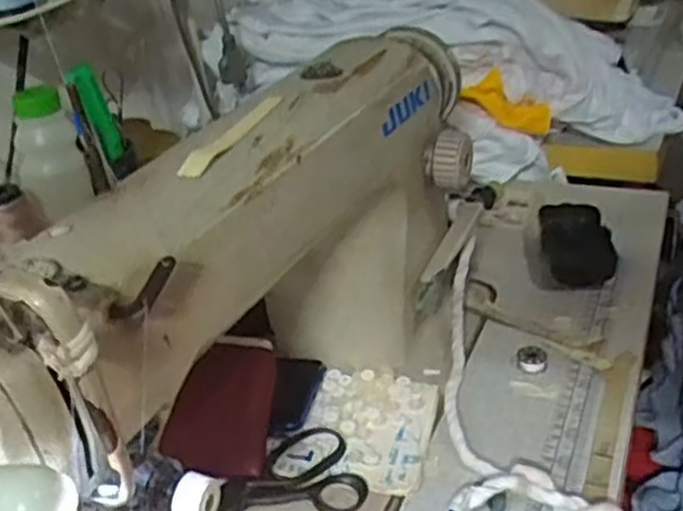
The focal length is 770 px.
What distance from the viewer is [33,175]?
2.190 ft

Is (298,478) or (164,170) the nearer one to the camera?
(164,170)

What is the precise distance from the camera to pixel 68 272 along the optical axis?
0.299 metres

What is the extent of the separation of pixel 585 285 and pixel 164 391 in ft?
1.420

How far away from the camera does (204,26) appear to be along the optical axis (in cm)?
87.6

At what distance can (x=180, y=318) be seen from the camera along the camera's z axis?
32.8cm

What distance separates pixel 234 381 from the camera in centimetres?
51.5

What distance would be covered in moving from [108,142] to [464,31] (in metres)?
0.433

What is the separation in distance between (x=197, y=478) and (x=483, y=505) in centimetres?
19.7

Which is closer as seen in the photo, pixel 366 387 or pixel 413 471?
pixel 413 471

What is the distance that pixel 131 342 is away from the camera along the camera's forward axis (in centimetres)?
29.8

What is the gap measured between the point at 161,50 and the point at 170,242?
628 millimetres

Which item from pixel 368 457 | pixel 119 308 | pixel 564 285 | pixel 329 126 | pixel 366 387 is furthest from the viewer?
pixel 564 285

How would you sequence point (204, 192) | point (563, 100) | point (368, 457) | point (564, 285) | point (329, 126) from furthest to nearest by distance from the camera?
point (563, 100) → point (564, 285) → point (368, 457) → point (329, 126) → point (204, 192)

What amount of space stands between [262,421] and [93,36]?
1.587 feet

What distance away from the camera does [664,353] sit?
2.263ft

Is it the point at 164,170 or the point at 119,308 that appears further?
the point at 164,170

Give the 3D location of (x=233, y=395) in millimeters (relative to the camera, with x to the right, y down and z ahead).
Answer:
(-71, 92, 511)

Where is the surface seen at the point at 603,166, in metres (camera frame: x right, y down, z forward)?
(0.296, -0.102, 0.895)

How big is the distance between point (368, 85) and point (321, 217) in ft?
0.390

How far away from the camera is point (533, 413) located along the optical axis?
53.0cm

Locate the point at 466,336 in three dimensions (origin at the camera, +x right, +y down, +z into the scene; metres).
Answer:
(0.095, 0.061, 0.602)

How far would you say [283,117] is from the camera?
43.6 cm
